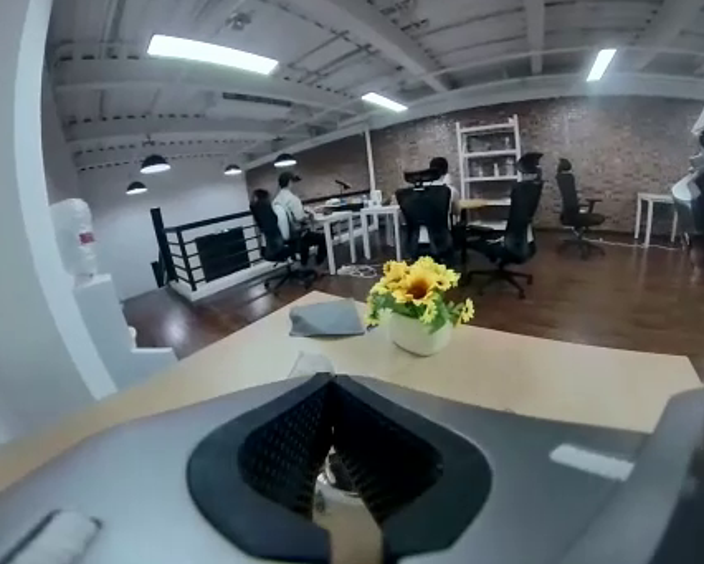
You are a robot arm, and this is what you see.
Input: What's the camera's distance to the surface at <230, 121> in meters? Round it.
Output: 4.1
Input: Work out how far the surface at <405, 48> is from the surface at <268, 65>. (in meters) Round it.
Output: 1.7
Input: Find the depth of the surface at <288, 32>. (in meters) Round it.
Output: 1.9
Input: distance from camera to the surface at <405, 48> in meters? Round it.
Output: 2.2
Input: If I'm looking through this camera, how far away is the surface at <539, 179> in meters? Round it.
Output: 1.7
